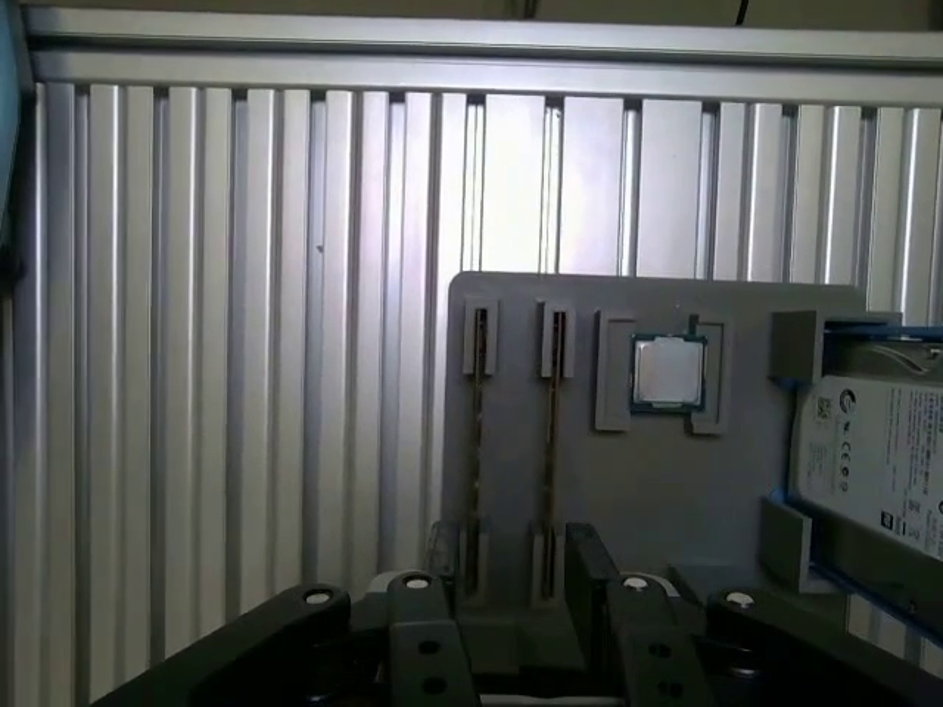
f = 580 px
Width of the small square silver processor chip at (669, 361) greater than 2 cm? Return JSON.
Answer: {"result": true}
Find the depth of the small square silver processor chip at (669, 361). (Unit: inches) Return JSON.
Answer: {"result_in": 10.8}
